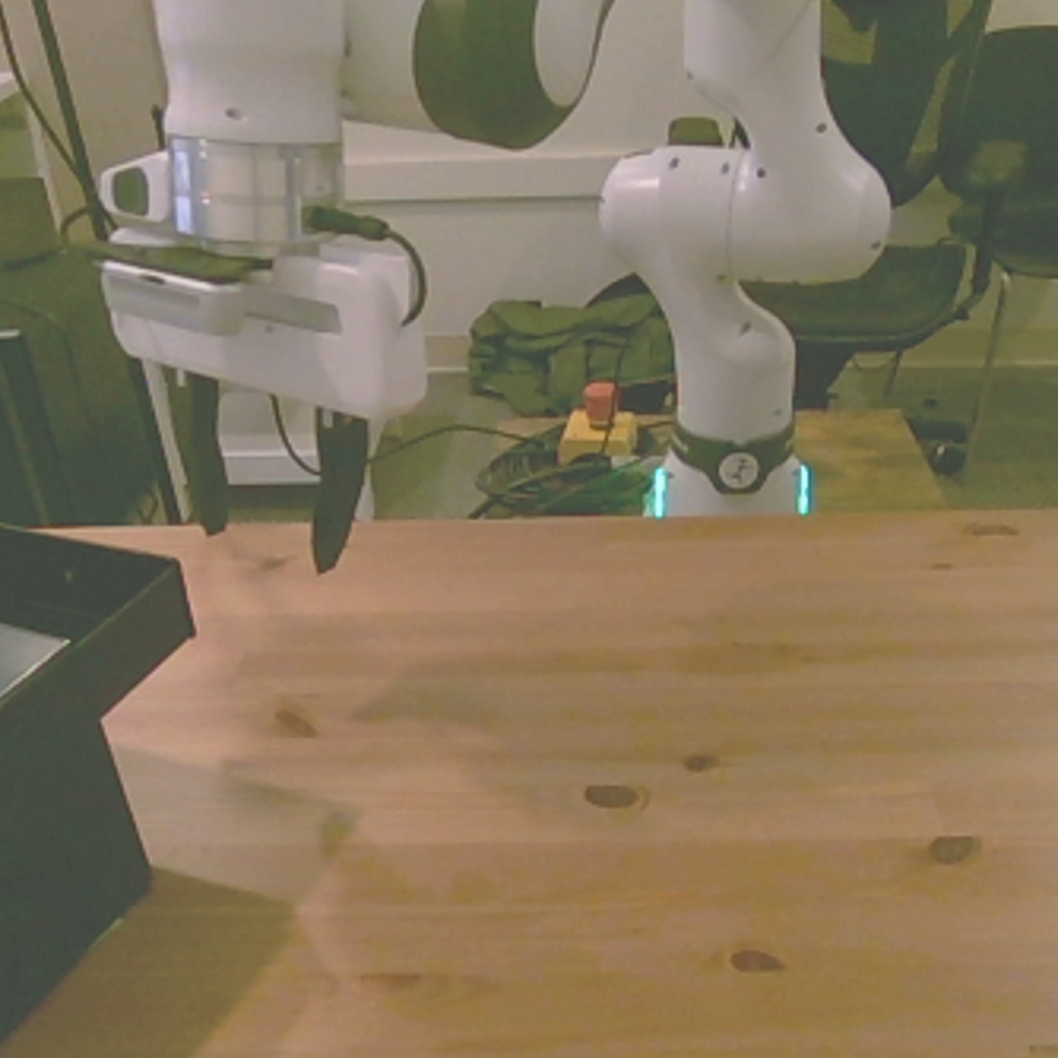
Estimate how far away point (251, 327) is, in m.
0.64
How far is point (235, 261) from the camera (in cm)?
61.2
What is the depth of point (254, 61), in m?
0.56
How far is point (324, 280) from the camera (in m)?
0.60
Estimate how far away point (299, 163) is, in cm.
59.0
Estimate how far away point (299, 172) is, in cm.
59.2
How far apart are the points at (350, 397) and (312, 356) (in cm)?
2.9
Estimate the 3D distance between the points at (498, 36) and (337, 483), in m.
0.23
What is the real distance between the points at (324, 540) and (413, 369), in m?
0.11
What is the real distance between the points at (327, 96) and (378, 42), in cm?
3.9
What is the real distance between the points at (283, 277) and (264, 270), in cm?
1.0
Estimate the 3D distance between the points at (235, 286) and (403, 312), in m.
0.10
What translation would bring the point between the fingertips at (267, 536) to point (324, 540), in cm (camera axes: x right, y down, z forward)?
3.9, 0.4, -3.4
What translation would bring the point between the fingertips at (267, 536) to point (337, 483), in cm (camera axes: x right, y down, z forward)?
4.8, -2.6, -4.9
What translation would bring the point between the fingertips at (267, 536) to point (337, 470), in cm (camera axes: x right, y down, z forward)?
4.9, -3.2, -5.4
